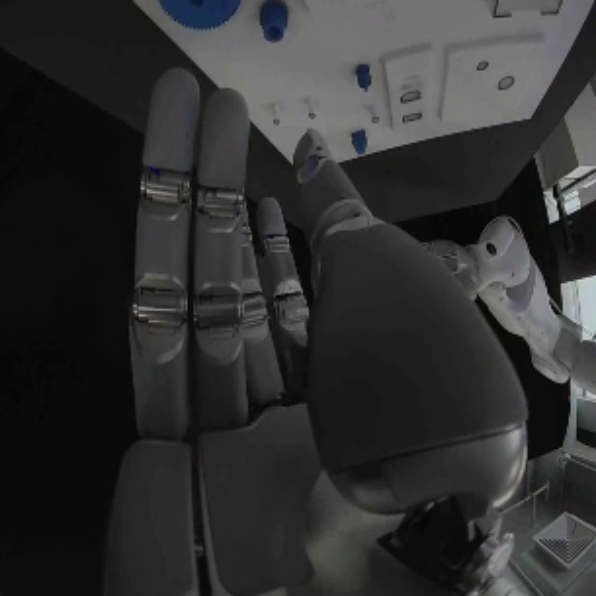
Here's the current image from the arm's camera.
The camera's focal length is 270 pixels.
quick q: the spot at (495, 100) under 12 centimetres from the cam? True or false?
False

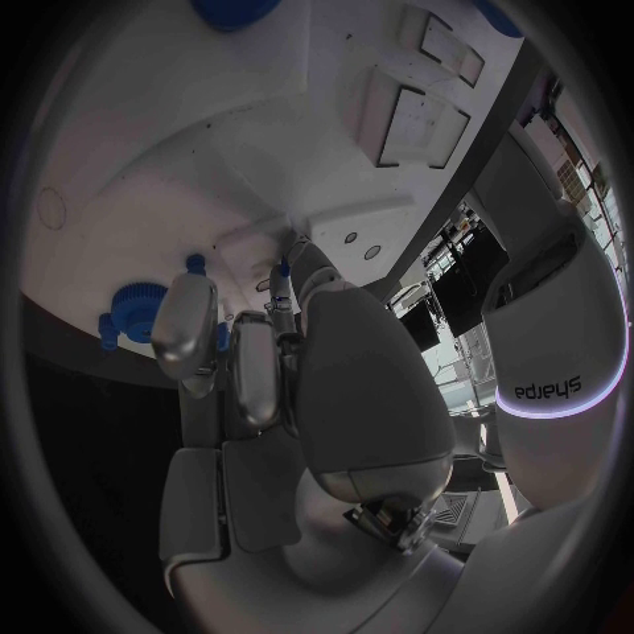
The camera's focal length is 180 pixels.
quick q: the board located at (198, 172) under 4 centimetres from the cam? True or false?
False

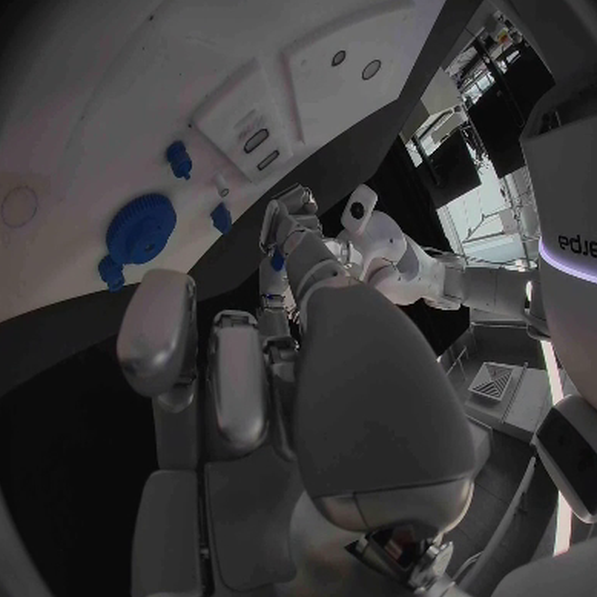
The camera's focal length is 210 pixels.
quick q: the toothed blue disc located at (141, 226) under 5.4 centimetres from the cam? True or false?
False

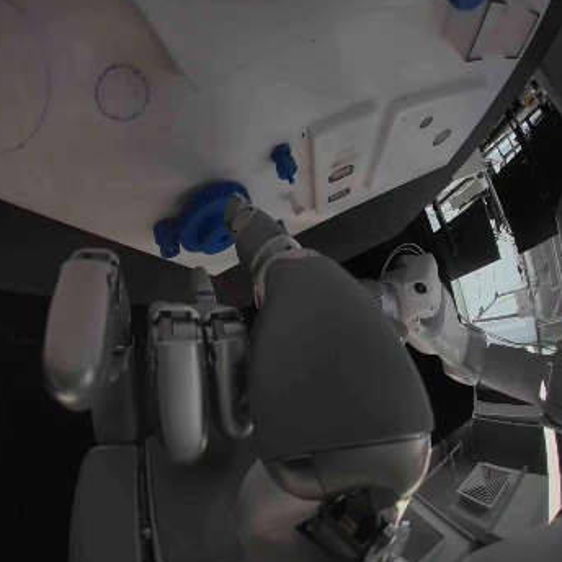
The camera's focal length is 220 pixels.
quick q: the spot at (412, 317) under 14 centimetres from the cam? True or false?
False

